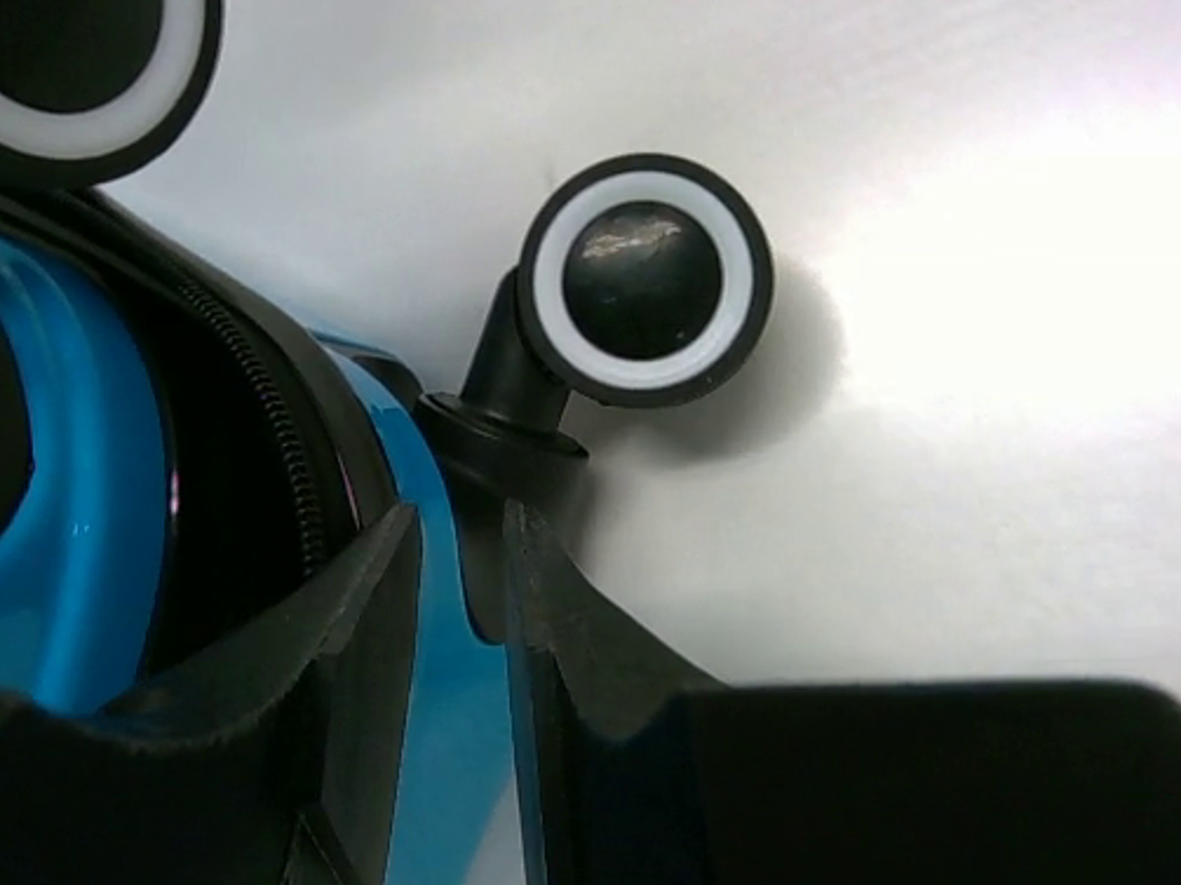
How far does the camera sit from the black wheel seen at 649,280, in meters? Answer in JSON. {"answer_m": 0.19}
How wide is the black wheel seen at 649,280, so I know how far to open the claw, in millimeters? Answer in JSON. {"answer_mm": 52}
